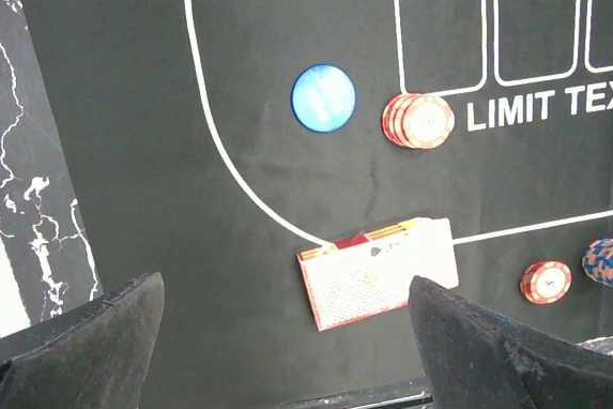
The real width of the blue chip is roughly 2.0 inches.
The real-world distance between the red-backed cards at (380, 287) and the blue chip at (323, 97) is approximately 6.2 inches.
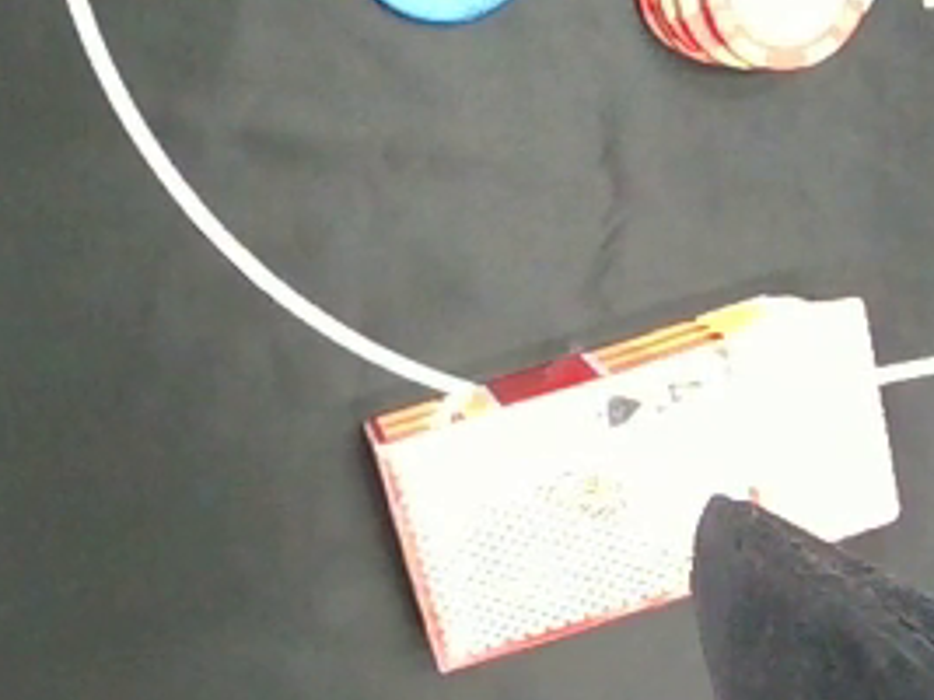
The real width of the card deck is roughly 2.6 inches.
